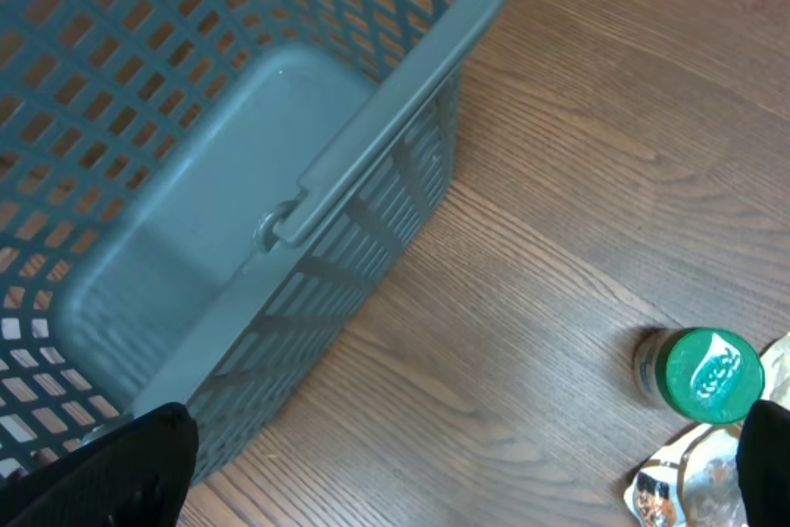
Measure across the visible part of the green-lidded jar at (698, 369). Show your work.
Physical span ≈ 6.1 cm
Edge pixels: (698, 329), (698, 420)
Apparent span = 420 - 329 = 91 px
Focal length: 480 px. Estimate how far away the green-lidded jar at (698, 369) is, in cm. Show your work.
Depth = focal length · physical span / apparent span = 480 · 6.1 / 91 = 32.2 cm
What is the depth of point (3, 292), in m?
0.361
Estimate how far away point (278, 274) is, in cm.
18.4
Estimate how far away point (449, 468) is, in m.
0.411
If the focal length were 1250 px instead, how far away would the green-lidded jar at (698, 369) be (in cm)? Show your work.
Depth = focal length · physical span / apparent span = 1250 · 6.1 / 91 = 83.8 cm
